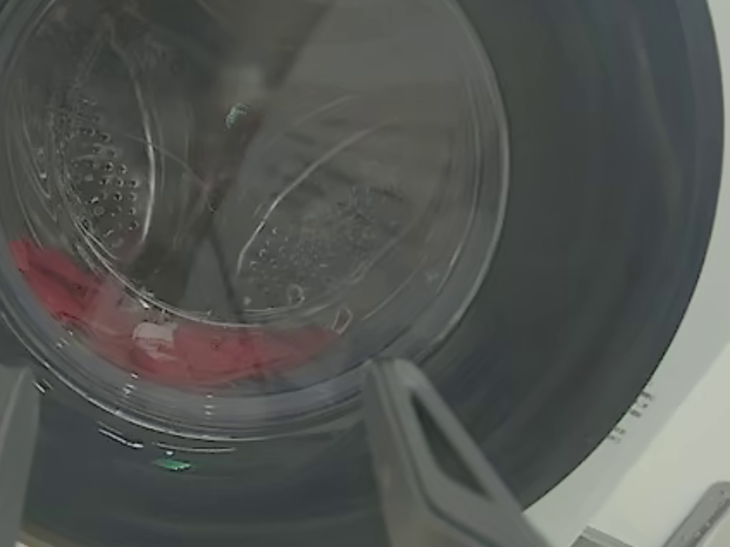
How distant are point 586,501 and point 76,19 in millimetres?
402

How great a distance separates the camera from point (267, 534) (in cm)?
47.4

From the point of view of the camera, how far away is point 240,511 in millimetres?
474

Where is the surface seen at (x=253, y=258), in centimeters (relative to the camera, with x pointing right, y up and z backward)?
(-6.5, 0.9, -50.1)

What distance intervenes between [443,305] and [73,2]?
25.9 cm

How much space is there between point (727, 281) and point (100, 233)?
1.136 feet

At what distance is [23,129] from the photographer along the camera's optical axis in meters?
0.44

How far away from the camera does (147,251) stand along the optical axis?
496 mm

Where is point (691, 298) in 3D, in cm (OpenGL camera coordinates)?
(15.9, -1.3, -46.0)

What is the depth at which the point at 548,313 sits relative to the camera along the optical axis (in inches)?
18.56

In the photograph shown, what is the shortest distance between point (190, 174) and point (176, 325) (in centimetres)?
9.8

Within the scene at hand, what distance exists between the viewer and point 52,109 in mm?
446

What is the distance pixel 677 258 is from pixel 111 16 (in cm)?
31.0

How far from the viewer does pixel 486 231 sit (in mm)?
476

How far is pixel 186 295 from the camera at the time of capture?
51.1cm

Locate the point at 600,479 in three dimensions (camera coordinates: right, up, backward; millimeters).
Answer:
(136, -121, -530)

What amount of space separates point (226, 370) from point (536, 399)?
0.18 metres

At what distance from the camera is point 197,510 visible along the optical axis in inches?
18.45
